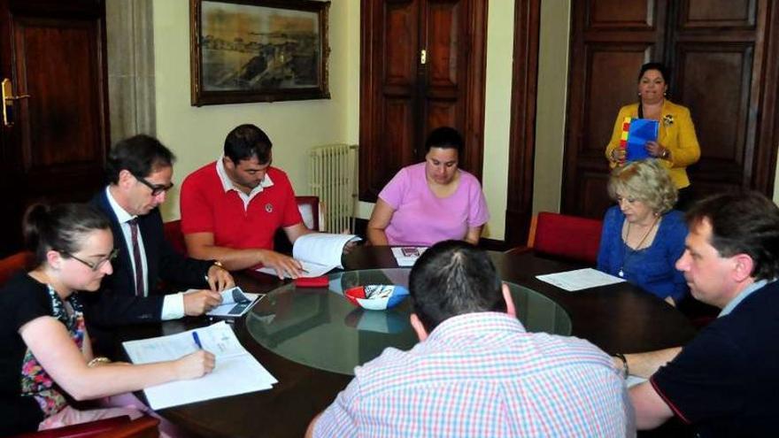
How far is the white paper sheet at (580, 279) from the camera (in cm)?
292.2
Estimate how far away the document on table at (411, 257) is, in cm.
329.1
